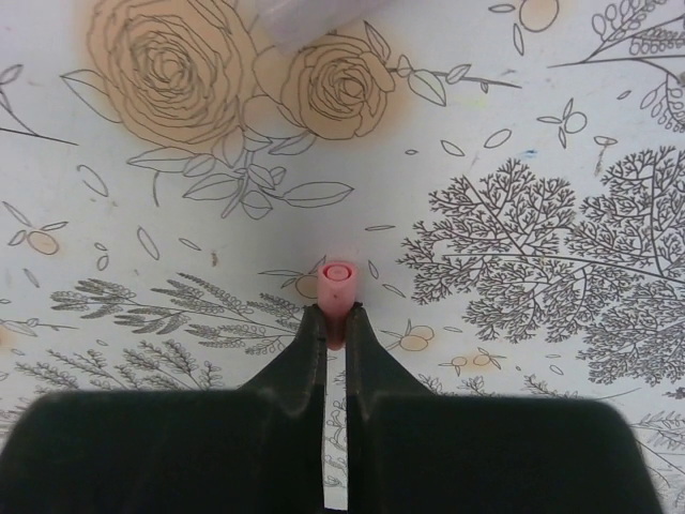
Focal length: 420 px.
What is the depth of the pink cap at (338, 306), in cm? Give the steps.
Actual span ≈ 1.1 cm
Edge pixels: (319, 306), (351, 306)
Apparent span = 351 − 319 = 32 px
Depth = focal length × actual span / apparent span = 420 × 1.1 / 32 = 14.4 cm
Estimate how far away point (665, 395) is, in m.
0.184
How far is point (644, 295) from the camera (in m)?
0.147
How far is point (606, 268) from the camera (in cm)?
14.0
